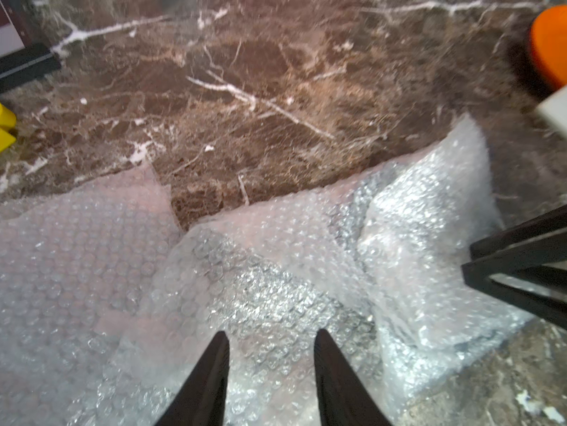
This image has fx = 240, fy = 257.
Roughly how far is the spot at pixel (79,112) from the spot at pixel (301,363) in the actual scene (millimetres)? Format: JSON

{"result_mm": 302}

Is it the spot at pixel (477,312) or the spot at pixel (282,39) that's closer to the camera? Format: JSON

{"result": "spot at pixel (477,312)"}

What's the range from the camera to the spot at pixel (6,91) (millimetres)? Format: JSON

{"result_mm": 222}

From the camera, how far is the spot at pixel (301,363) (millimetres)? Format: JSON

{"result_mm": 190}

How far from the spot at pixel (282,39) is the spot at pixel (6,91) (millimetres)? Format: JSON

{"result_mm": 298}

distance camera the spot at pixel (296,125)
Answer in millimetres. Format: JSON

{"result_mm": 253}

